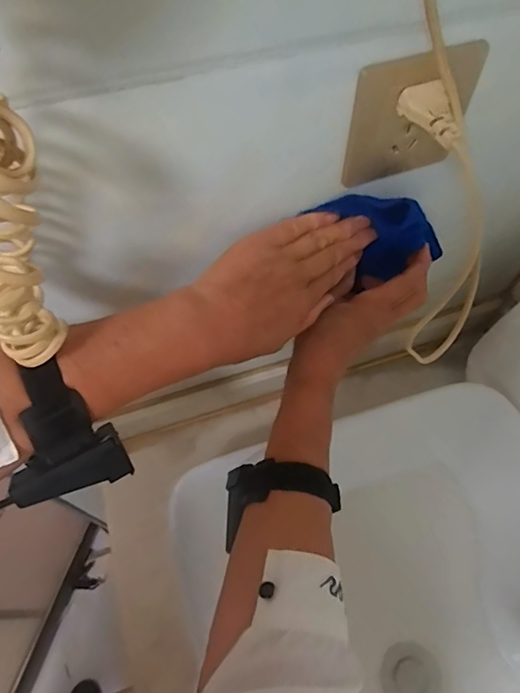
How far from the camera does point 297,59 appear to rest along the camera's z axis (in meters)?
0.264

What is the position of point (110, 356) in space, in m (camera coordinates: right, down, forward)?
(-0.093, 0.007, 0.295)

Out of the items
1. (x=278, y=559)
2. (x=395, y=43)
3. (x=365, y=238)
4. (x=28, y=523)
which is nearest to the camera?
(x=395, y=43)

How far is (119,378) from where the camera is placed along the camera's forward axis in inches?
11.74

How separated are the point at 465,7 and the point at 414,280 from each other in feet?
0.636

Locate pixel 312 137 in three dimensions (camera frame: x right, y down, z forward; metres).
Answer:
(0.034, -0.137, 0.309)

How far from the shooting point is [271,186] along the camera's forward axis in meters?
0.331

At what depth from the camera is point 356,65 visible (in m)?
0.278

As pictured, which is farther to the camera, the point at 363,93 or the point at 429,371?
the point at 429,371

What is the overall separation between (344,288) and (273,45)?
20.6 cm

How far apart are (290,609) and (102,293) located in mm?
256

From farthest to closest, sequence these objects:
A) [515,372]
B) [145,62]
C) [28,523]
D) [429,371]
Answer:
1. [28,523]
2. [429,371]
3. [515,372]
4. [145,62]

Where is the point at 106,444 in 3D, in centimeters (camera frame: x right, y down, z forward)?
(-10.3, 6.6, 31.7)

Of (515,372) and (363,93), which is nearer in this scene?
(363,93)

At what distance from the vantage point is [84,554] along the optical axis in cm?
116.7

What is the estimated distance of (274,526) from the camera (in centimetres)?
32.4

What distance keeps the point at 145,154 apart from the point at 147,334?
0.361 feet

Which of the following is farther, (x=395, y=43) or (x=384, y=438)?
(x=384, y=438)

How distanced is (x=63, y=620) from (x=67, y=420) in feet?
3.785

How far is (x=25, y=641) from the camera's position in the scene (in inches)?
40.58

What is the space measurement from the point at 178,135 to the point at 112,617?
1.252 metres

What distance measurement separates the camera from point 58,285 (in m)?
0.343

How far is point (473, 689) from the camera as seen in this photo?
45.7 cm
